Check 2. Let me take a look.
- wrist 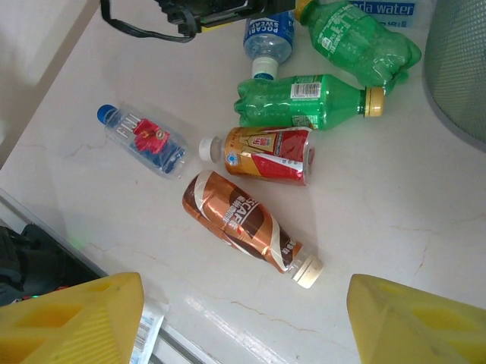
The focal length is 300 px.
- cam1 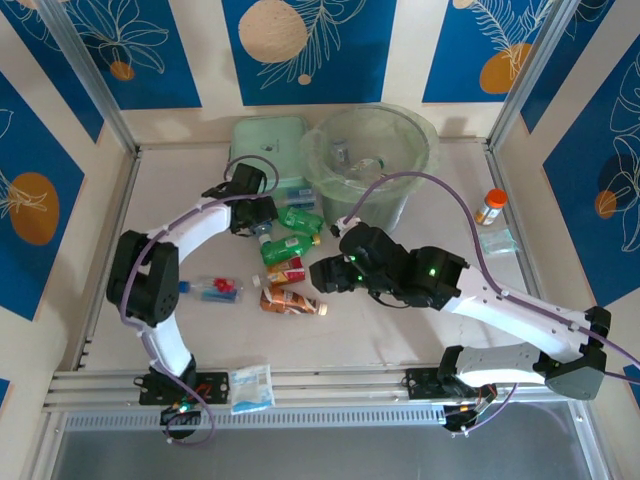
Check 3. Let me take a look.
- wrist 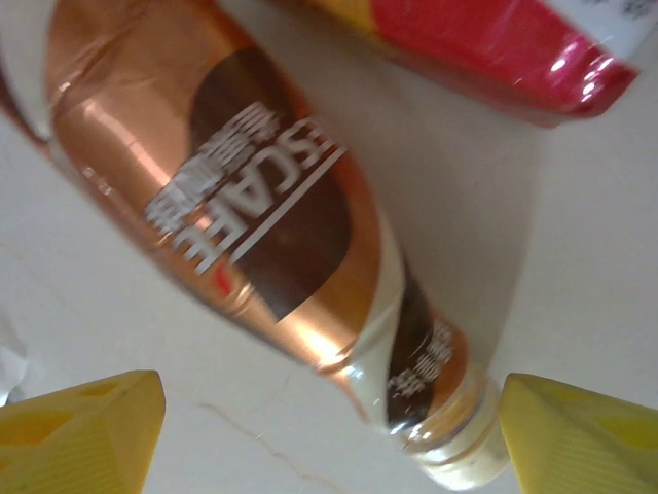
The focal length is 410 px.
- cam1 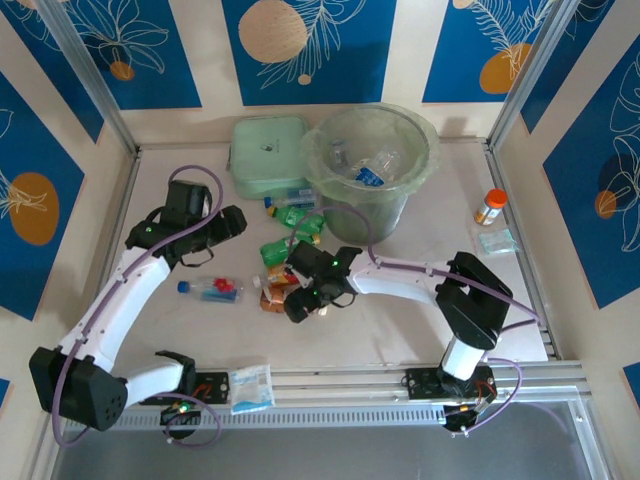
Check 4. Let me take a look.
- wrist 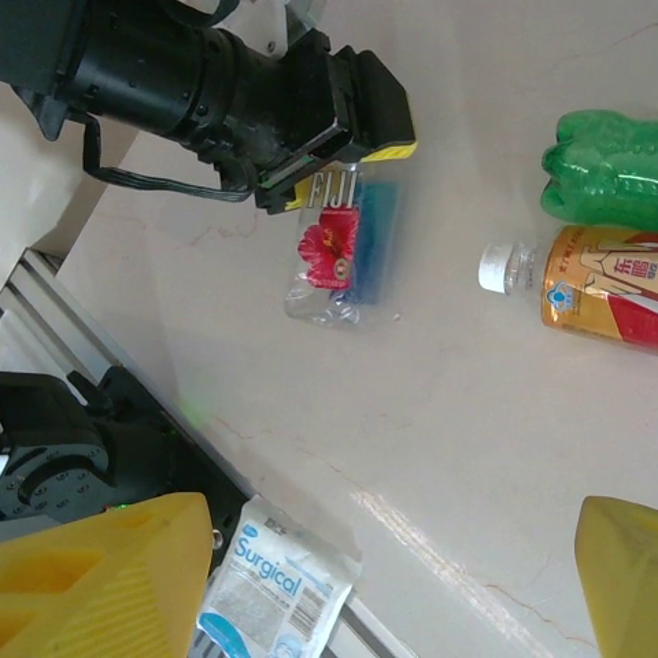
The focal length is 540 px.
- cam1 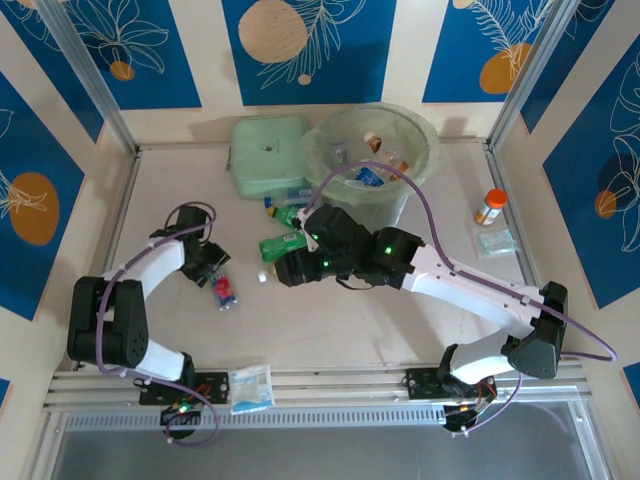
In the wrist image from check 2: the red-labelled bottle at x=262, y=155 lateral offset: 2 cm to the right
